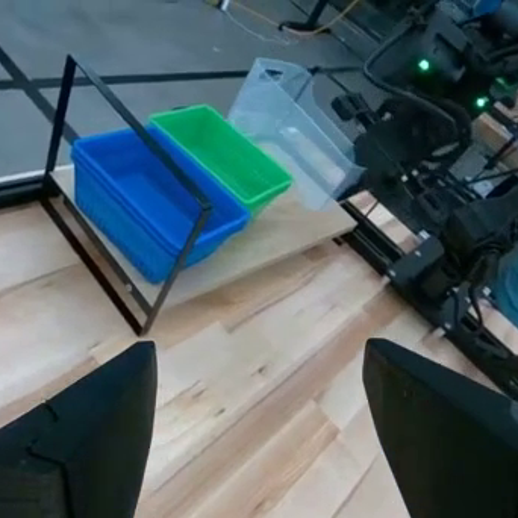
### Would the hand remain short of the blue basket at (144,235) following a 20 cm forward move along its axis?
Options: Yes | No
Yes

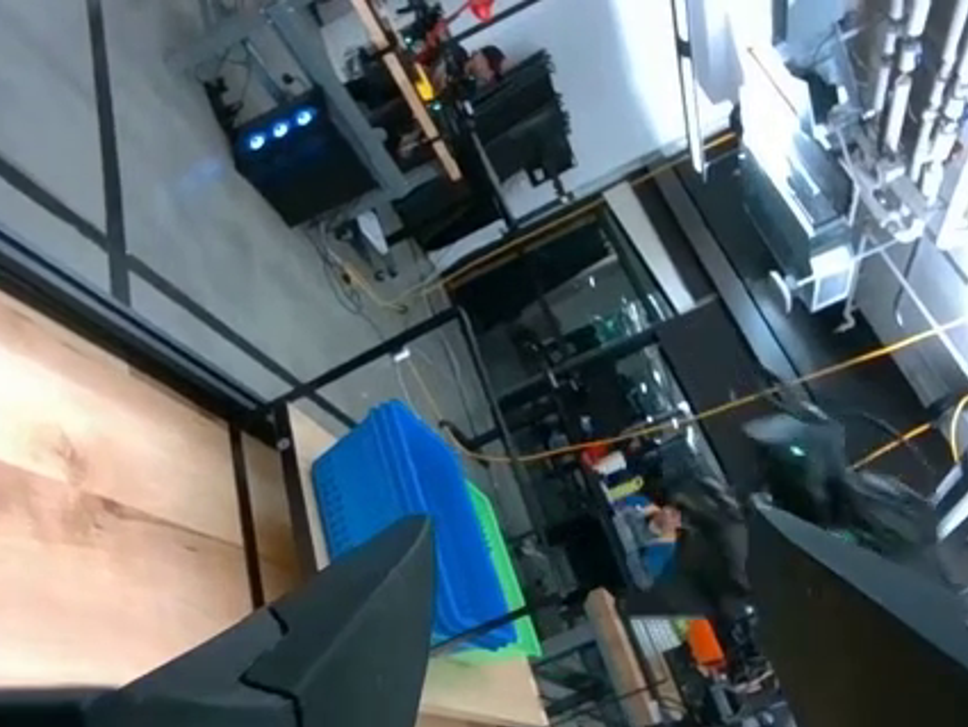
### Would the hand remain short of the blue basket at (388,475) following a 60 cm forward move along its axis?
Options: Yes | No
No

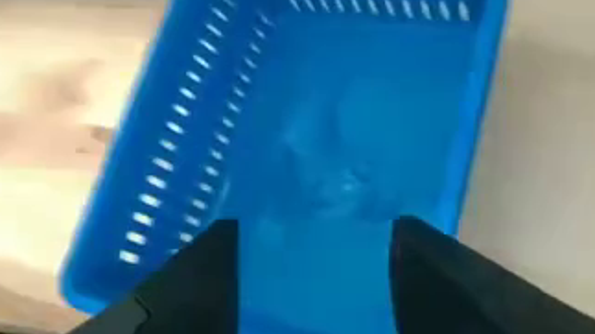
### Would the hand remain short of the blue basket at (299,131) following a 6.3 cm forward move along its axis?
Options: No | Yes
Yes

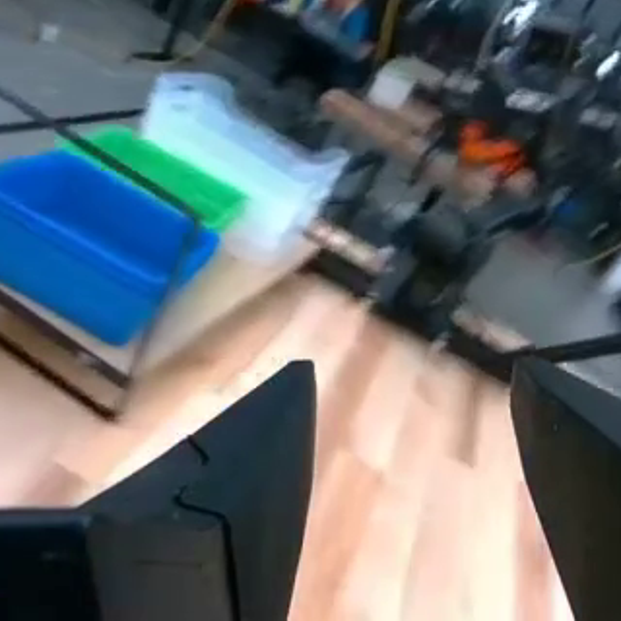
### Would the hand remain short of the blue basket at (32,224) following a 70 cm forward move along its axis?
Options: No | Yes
No

